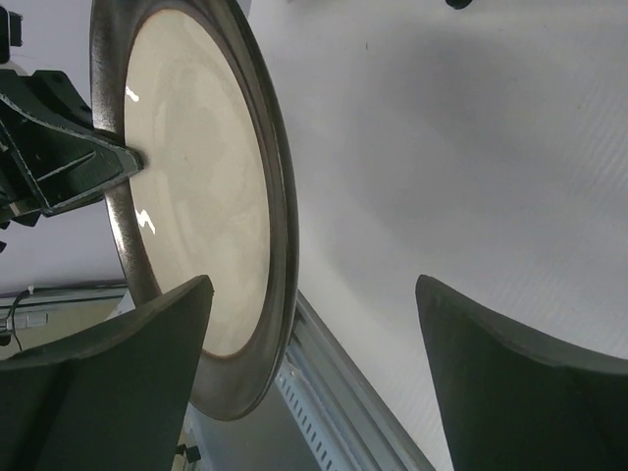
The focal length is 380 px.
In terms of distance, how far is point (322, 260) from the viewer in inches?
16.56

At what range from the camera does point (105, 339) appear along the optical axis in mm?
85

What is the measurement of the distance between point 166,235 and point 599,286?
25.3 cm

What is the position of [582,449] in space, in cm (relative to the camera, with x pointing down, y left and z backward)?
(3.3, -4.2, -5.9)

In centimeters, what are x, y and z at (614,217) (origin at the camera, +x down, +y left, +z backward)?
(-1.3, -16.0, -20.3)

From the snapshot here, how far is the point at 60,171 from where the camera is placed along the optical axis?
0.262 metres

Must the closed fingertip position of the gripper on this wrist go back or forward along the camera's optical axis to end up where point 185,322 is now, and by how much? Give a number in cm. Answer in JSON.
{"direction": "back", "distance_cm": 3.2}

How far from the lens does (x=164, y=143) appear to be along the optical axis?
0.212m

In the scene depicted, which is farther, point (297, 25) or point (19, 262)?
point (19, 262)

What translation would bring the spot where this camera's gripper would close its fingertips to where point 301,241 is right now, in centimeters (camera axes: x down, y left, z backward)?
(-1.6, 1.5, -30.5)

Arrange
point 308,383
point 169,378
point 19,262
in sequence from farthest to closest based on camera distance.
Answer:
point 19,262, point 308,383, point 169,378

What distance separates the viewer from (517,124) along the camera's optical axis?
244 mm

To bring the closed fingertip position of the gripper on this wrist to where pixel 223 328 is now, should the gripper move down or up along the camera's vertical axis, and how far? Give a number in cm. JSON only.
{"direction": "down", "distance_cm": 2.5}

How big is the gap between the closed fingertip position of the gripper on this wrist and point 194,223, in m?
0.088

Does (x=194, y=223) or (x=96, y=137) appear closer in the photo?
(x=194, y=223)

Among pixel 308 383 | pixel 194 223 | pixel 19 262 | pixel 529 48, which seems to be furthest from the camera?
pixel 19 262

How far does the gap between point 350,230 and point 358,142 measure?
0.085 m

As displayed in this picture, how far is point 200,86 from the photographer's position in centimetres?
16.5

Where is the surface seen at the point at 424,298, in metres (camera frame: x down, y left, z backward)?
(0.021, -0.039, -0.136)

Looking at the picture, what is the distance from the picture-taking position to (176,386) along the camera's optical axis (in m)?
0.110

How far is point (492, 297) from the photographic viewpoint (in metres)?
0.261

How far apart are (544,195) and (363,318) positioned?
0.194 m

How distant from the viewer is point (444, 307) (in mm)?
115

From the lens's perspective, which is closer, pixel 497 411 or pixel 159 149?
pixel 497 411

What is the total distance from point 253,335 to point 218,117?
0.299ft

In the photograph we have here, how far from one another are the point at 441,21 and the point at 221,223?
0.783 feet
